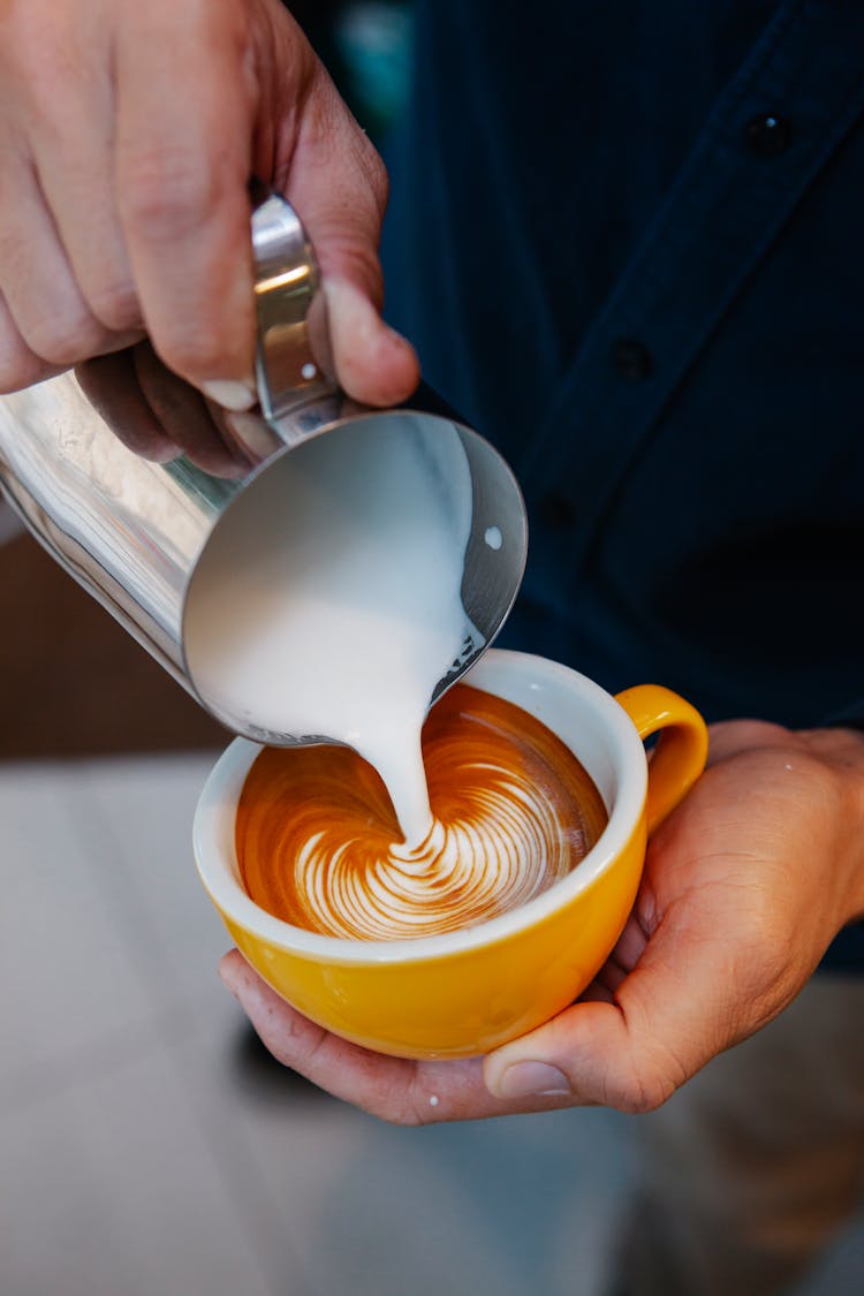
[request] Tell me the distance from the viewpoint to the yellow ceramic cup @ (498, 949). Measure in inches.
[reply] Measured from the camera, the yellow ceramic cup @ (498, 949) is 15 inches away.
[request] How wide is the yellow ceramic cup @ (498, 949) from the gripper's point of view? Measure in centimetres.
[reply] The yellow ceramic cup @ (498, 949) measures 11 centimetres across.
